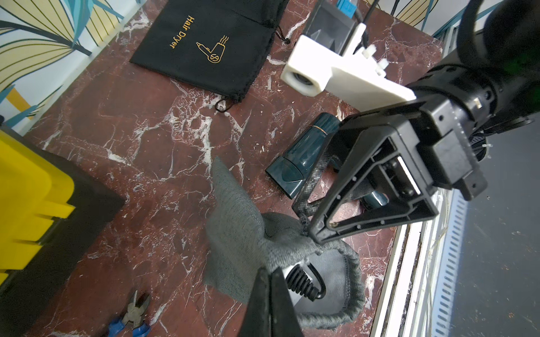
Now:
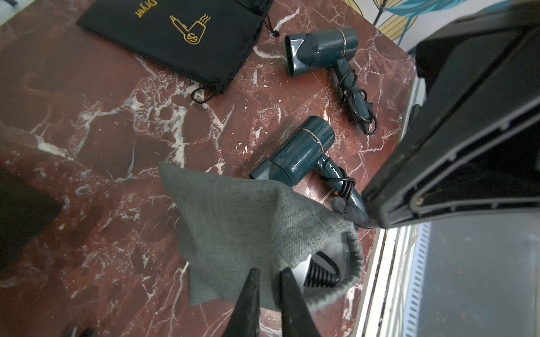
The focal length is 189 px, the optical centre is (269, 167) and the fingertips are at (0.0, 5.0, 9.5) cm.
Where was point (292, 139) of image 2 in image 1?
[303, 136]
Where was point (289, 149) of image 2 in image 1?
[300, 146]
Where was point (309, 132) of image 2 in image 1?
[319, 128]
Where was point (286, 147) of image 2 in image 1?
[297, 144]
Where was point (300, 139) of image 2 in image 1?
[310, 136]
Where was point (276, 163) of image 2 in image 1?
[289, 159]
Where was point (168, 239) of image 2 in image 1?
[201, 227]
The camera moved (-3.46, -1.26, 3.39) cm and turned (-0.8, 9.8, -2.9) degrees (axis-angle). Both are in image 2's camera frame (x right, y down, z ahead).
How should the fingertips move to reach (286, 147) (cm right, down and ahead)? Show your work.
In image 1: (297, 144)
Lens distortion: small
Corrected for the turn = (297, 144) rotated by (0.8, -9.8, 2.9) degrees = (266, 142)
Disparity in x = 266 - 286 = -20 px
Pixels from centre = 266 - 269 = -3 px
Depth = (focal length · move right - pixels from centre · move ahead) / disparity = (189 · (-3.46) - (-3) · 3.39) / (-20) = (-653.94 - (-10.17)) / (-20) = -643.77 / (-20) = 32.2 cm
Right of the camera = (x - centre x) · depth / focal length = (286 - 269) · 32.2 / 189 = 2.9 cm
Down from the camera = (y - centre y) · depth / focal length = (147 - 167) · 32.2 / 189 = -3.4 cm
Offset = (right, down, depth) - fingertips = (2.9, -3.4, 32.2) - (0.0, 5.0, 9.5) = (2.9, -8.4, 22.7) cm
If I closed now, would that point be between the fingertips? no
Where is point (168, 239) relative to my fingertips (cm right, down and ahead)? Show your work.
In image 1: (201, 227)
Lens distortion: small
Corrected for the turn = (201, 227) rotated by (0.8, -9.8, 2.9) degrees = (159, 224)
Disparity in y = 224 - 239 = -15 px
Pixels from centre = 224 - 167 = 57 px
Depth = (focal length · move down - pixels from centre · move ahead) / disparity = (189 · (-1.26) - 57 · 3.39) / (-15) = (-238.14 - 193.23) / (-15) = -431.37 / (-15) = 28.8 cm
Right of the camera ≈ -15.4 cm
Down from the camera ≈ 10.3 cm
Offset = (right, down, depth) - fingertips = (-15.4, 10.3, 28.8) - (0.0, 5.0, 9.5) = (-15.4, 5.3, 19.3) cm
If I closed now, would that point be between the fingertips? no
